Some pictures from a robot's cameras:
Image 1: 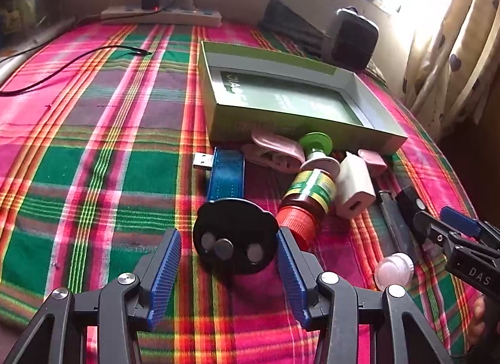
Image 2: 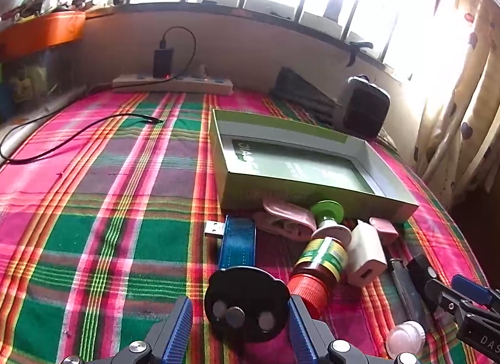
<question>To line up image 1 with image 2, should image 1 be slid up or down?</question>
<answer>down</answer>
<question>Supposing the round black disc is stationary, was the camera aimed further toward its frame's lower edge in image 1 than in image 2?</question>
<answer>yes</answer>
